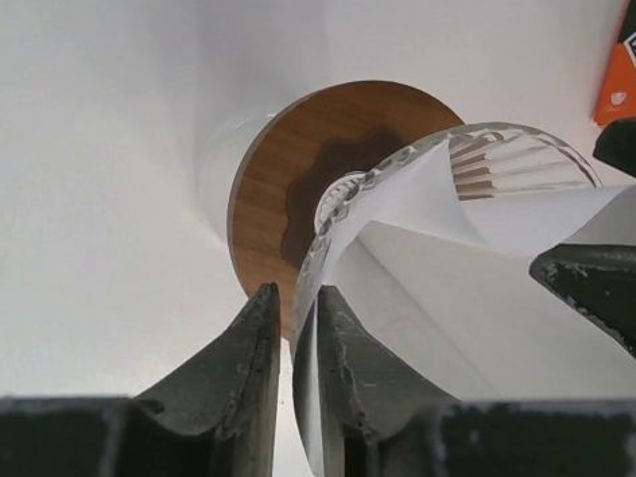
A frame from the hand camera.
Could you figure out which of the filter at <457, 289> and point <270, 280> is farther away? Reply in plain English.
Depth comparison of the filter at <457, 289> and point <270, 280>: the farther is point <270, 280>.
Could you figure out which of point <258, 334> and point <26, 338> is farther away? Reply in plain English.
Depth comparison of point <258, 334> and point <26, 338>: the farther is point <26, 338>.
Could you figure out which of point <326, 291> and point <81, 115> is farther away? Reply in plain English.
Depth comparison of point <326, 291> and point <81, 115>: the farther is point <81, 115>.
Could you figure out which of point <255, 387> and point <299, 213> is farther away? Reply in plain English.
Depth comparison of point <255, 387> and point <299, 213>: the farther is point <299, 213>.
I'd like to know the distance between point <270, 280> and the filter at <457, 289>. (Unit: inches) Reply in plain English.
The segment joining point <270, 280> and the filter at <457, 289> has a length of 2.5 inches.
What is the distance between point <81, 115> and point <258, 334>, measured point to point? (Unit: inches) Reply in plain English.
distance from point <81, 115> to point <258, 334> is roughly 9.4 inches
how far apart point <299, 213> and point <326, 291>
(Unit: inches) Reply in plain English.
The estimated distance from point <326, 291> to point <299, 213> is 2.5 inches.
